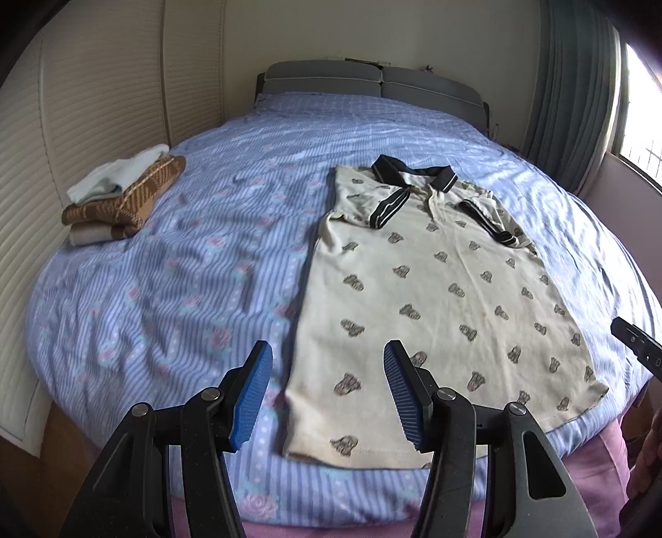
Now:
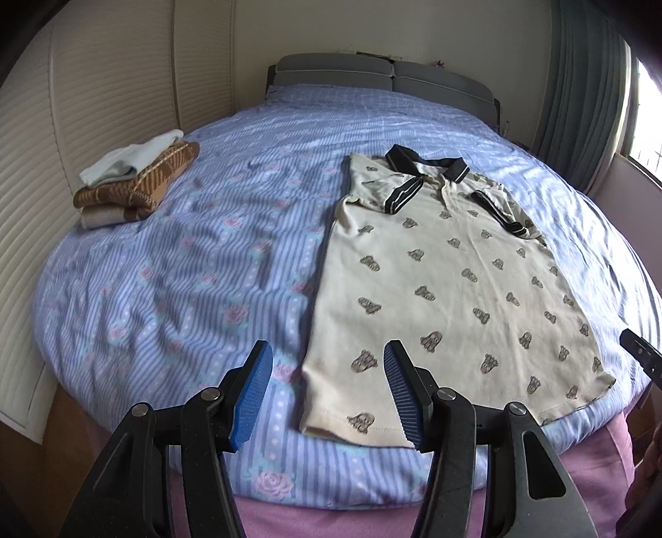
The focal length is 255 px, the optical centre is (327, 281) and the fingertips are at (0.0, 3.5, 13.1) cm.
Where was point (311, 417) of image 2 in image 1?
[294, 443]
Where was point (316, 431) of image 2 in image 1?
[299, 456]
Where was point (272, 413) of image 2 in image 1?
[256, 438]
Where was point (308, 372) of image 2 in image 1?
[290, 397]
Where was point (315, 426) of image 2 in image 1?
[297, 452]
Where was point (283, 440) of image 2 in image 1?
[267, 465]
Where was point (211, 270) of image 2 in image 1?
[195, 292]
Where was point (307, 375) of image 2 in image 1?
[290, 400]
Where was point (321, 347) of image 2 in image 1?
[303, 371]
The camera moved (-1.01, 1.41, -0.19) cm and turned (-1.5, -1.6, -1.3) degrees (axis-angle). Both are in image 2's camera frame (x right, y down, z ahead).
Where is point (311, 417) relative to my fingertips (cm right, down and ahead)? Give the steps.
In image 1: (294, 443)
Lens distortion: too large to triangulate
Depth ≈ 15.1 cm
Right of the camera ≈ -1.0 cm
Down from the camera ≈ 9.0 cm
From the fingertips = (right, down, depth) - fingertips = (-1.0, 9.0, 15.1) - (0.0, 3.5, 13.1) = (-1.0, 5.5, 2.0) cm
Between the fingers? no
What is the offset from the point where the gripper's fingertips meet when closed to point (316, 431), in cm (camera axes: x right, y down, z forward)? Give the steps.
In image 1: (299, 456)
Lens distortion: too large to triangulate
Depth ≈ 14.9 cm
Right of the camera ≈ -0.7 cm
Down from the camera ≈ 10.0 cm
From the fingertips = (right, down, depth) - fingertips = (-0.7, 10.0, 14.9) - (0.0, 3.5, 13.1) = (-0.7, 6.5, 1.8) cm
Between the fingers? no
